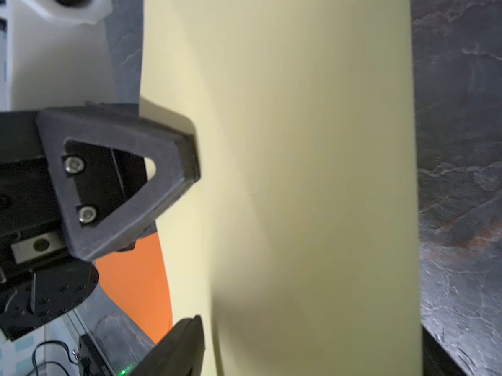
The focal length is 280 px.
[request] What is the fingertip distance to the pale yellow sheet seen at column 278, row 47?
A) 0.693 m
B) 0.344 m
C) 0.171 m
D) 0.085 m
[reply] D) 0.085 m
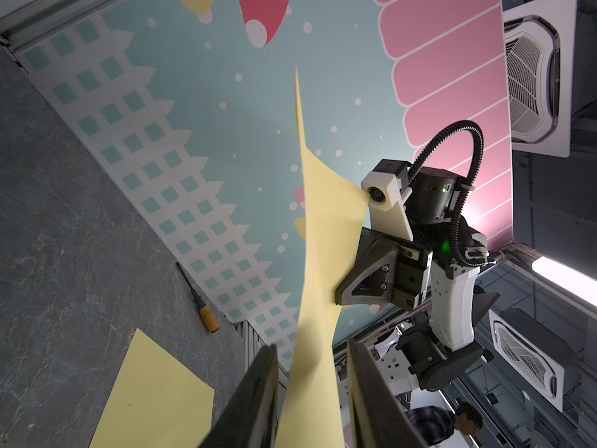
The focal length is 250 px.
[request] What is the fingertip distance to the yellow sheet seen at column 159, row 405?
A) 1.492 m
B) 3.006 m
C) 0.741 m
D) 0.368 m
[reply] D) 0.368 m
